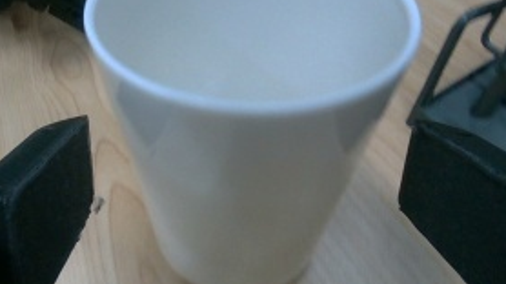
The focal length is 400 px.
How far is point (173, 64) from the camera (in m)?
0.131
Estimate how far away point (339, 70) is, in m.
0.124
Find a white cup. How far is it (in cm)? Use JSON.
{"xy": [253, 26], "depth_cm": 13.4}
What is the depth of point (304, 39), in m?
0.130
